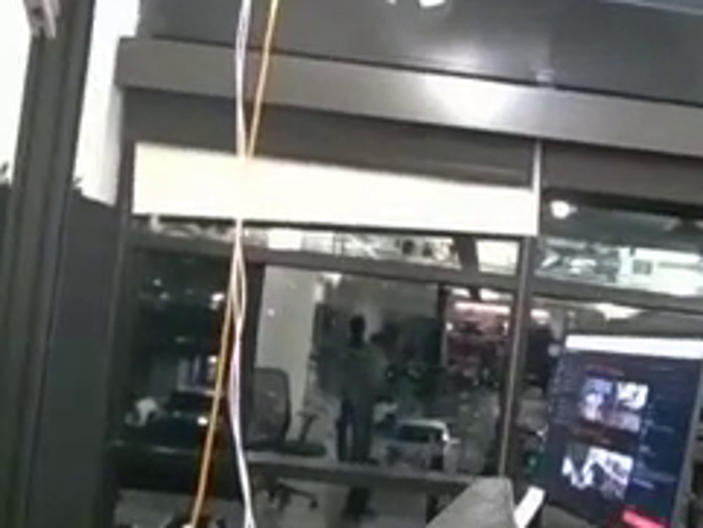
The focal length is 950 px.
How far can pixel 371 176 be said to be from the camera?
3.905 m

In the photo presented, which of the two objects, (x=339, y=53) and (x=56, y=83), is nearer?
(x=56, y=83)

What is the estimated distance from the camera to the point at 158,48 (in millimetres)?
3981

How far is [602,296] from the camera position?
147.63 inches

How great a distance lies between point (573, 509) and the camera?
1.550 meters

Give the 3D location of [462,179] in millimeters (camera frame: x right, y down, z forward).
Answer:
(457, -340, 3858)

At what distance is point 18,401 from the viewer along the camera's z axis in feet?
2.612

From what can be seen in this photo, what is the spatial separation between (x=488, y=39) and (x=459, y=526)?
3846 millimetres

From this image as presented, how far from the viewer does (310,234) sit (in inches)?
153.78

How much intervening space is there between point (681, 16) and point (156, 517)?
2.775 metres

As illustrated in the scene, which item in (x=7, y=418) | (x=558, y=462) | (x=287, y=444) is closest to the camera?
(x=7, y=418)

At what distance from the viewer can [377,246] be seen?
3.879 meters

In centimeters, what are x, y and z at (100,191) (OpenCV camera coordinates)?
(-92.6, -26.6, 388.2)

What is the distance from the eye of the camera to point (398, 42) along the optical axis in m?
3.842

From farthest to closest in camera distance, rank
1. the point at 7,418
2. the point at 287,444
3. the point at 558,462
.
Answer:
the point at 287,444
the point at 558,462
the point at 7,418

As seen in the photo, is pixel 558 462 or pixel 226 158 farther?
pixel 226 158

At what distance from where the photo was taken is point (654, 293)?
3723 mm

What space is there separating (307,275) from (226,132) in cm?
65.0

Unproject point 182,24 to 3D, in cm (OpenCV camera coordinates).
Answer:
(-63.5, -92.8, 399.8)

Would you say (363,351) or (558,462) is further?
(363,351)

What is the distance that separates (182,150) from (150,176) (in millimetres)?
163

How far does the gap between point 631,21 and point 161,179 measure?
1.964 metres

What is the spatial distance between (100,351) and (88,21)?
2.742m
